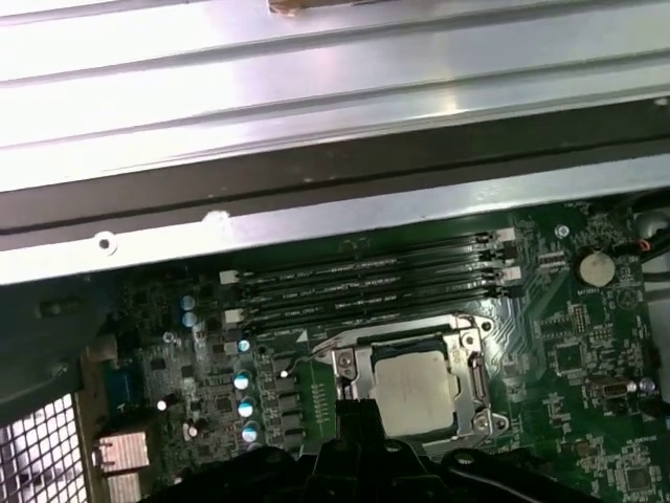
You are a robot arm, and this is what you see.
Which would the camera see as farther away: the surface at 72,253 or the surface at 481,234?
the surface at 481,234
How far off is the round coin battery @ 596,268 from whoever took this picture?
230 mm
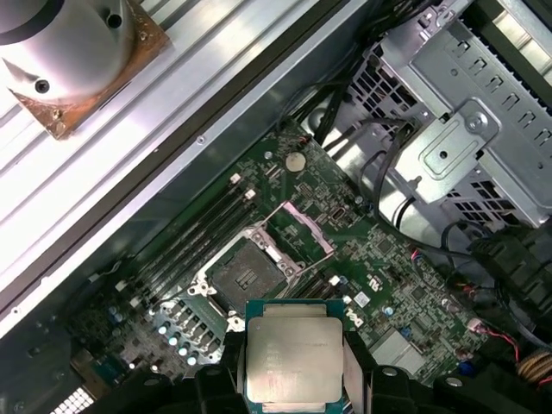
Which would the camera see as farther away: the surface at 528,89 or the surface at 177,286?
the surface at 177,286
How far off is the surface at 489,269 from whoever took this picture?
288 mm
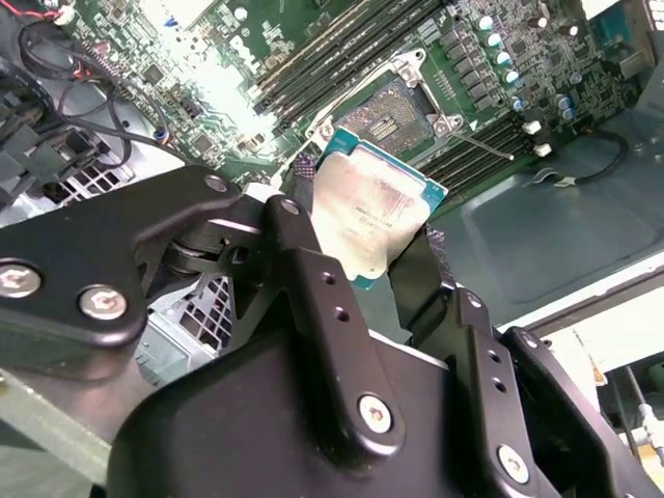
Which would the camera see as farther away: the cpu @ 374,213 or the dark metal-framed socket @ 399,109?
the dark metal-framed socket
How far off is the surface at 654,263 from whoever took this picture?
190 mm
